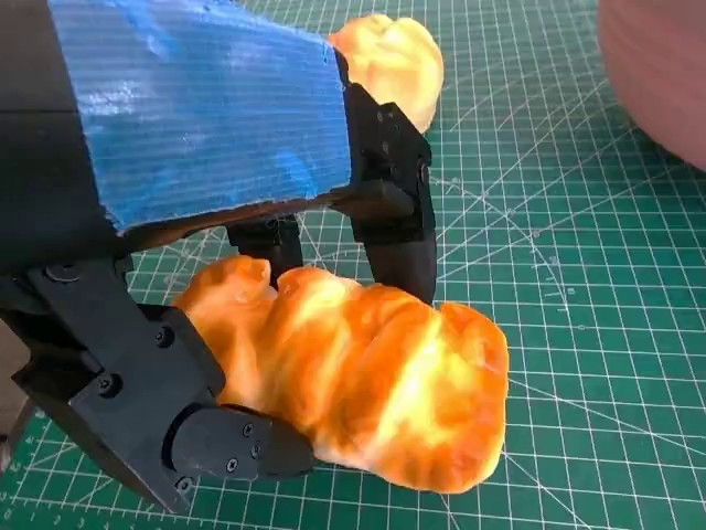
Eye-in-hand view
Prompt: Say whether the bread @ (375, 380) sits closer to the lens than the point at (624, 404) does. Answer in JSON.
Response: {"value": true}

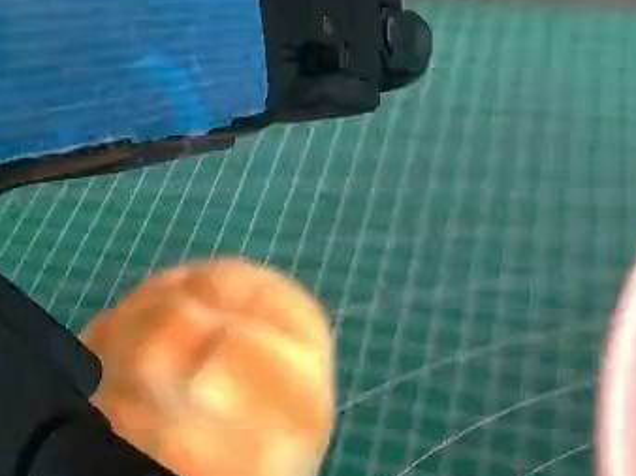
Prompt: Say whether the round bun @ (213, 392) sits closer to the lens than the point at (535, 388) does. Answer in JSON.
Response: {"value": true}

